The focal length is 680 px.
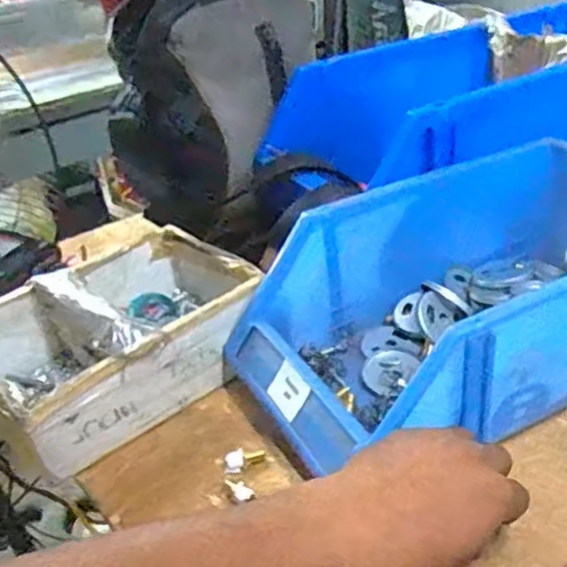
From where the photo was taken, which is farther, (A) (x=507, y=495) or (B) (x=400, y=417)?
(B) (x=400, y=417)

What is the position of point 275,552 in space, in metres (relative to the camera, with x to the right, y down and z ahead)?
(-0.003, 0.121, 0.295)

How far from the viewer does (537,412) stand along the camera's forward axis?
0.461m

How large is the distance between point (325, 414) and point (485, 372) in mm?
110

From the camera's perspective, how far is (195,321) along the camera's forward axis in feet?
1.725

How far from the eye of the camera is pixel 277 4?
2.351 feet

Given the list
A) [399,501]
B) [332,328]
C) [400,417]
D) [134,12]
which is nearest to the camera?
[399,501]

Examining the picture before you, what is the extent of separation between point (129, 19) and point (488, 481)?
0.572 metres

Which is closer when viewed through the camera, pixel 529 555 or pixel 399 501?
pixel 399 501

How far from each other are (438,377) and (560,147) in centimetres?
31.5

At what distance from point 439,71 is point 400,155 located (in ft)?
0.827

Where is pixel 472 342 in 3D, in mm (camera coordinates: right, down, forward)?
(111, 35, 389)

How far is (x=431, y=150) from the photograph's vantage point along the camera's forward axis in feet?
1.934

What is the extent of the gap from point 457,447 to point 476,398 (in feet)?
0.239

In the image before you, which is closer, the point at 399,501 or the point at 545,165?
the point at 399,501

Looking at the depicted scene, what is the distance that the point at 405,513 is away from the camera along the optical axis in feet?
1.028

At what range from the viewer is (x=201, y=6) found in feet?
2.295

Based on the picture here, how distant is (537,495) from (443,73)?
20.39 inches

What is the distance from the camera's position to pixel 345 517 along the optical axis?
30.6cm

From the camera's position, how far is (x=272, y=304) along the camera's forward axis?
54.6 centimetres

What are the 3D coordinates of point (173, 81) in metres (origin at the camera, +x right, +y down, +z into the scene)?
(-0.105, -0.196, 0.709)

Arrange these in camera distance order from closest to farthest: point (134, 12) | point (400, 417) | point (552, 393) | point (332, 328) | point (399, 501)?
point (399, 501) → point (400, 417) → point (552, 393) → point (332, 328) → point (134, 12)

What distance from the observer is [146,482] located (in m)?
0.494
